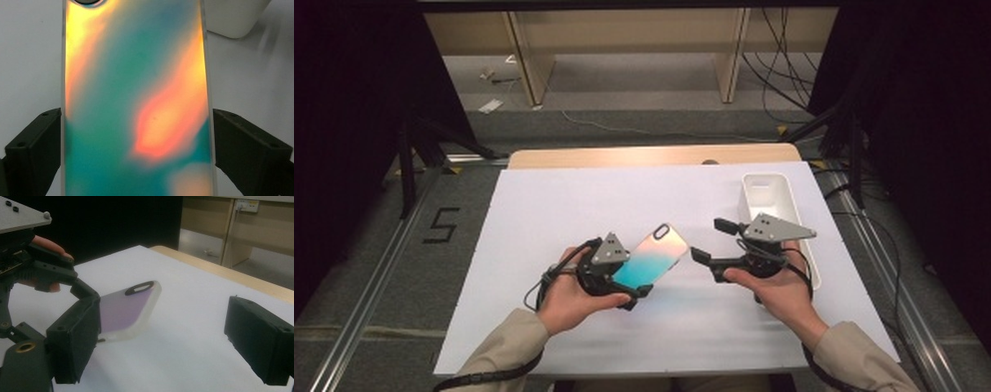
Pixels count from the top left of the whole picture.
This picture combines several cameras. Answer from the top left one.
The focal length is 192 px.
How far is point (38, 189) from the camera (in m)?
0.070
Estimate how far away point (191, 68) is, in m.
0.082
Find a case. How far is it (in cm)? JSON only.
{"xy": [136, 109], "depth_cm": 8.0}
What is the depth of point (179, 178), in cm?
8.0
